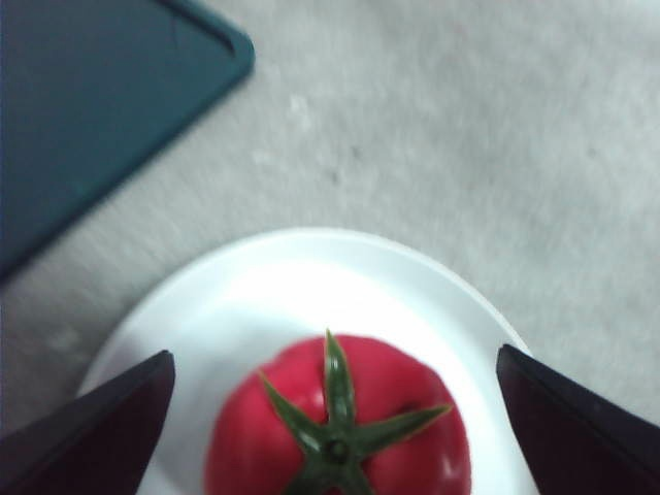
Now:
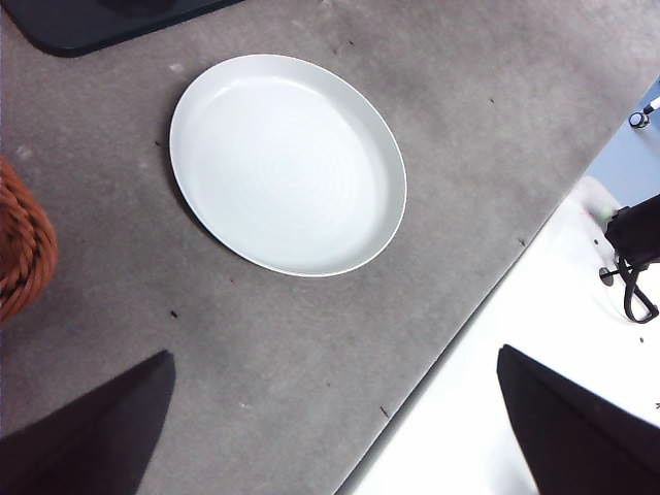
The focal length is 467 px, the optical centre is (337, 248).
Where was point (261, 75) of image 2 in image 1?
[223, 288]
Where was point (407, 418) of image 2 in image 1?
out of view
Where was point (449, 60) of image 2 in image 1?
[505, 119]
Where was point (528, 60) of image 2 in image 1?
[607, 73]
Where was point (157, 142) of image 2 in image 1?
out of view
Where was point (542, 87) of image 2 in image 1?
[644, 104]
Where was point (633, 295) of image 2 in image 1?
out of view
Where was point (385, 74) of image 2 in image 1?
[424, 183]
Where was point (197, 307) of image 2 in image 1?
out of view
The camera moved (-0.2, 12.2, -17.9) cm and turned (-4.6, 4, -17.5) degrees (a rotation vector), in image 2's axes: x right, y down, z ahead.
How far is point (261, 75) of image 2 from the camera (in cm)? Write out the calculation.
In image 1: (223, 288)
Lens distortion: small
Corrected for the turn = (223, 288) rotated by (4.6, -4, 17.5) degrees = (187, 210)
Disparity in y = 210 - 75 = 135 px
Pixels from centre = 210 - 248 = -38 px
Depth = (focal length * move down - pixels from centre * move ahead) / disparity = (467 * 12.2 - (-38) * (-17.9)) / 135 = (5697.4 - 680.2) / 135 = 5017.2 / 135 = 37.2 cm
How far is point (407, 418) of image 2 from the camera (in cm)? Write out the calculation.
In image 1: out of view, so can't triangulate
Depth ≈ 33.9 cm
